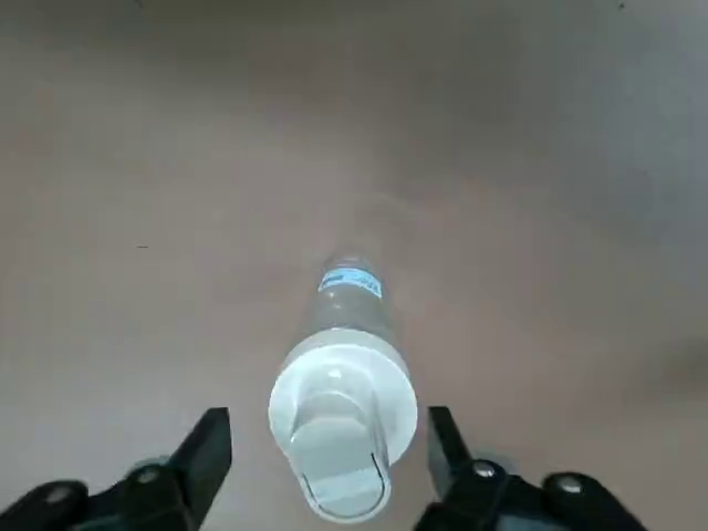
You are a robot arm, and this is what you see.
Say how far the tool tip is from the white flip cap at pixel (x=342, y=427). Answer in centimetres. 2.3 cm
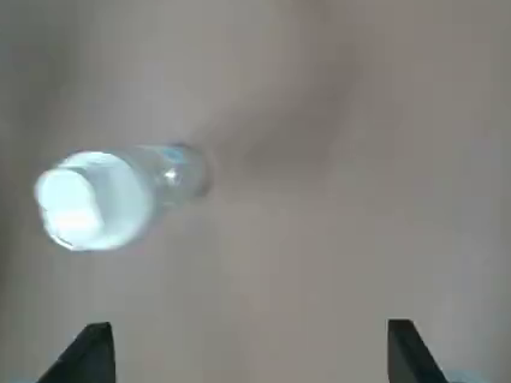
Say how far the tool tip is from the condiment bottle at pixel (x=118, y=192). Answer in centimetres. 19.2 cm
